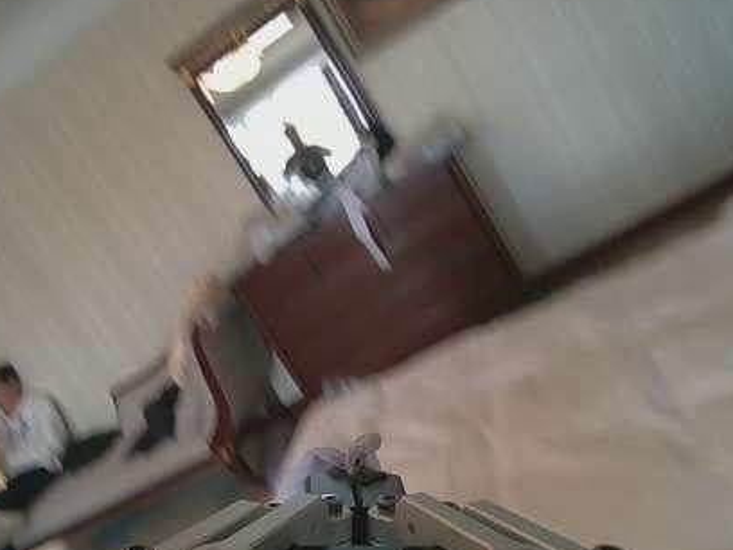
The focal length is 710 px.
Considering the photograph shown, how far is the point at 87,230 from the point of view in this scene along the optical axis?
3804 mm

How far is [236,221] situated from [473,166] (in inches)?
48.90

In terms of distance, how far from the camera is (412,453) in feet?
4.341

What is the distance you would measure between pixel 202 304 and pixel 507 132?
64.91 inches

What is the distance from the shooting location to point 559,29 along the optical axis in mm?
3293

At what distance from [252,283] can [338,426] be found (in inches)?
67.18

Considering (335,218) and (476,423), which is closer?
(476,423)

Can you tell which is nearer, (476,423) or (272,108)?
(476,423)

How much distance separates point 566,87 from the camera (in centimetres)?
335.8

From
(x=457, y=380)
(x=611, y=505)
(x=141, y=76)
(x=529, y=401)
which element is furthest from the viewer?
(x=141, y=76)

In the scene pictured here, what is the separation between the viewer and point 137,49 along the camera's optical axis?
137.72 inches

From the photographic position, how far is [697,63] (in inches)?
128.90

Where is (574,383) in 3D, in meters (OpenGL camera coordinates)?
(0.361, -0.191, -1.246)

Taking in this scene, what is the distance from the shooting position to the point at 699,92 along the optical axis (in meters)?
3.306

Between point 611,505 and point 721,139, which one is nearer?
point 611,505

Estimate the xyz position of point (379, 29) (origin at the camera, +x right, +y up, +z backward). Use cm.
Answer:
(5.7, 113.4, -335.1)

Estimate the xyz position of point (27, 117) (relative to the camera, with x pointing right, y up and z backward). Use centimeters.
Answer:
(-179.8, 83.7, -365.7)

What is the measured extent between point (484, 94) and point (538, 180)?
48.6cm

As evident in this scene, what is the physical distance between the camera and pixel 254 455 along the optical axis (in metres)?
3.458

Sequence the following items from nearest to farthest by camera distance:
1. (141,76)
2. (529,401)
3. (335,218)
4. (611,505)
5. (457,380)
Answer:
(611,505) < (529,401) < (457,380) < (335,218) < (141,76)

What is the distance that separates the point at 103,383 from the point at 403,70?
8.076 feet

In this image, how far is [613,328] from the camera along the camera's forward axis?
1.372 metres

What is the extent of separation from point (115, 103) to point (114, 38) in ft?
1.023
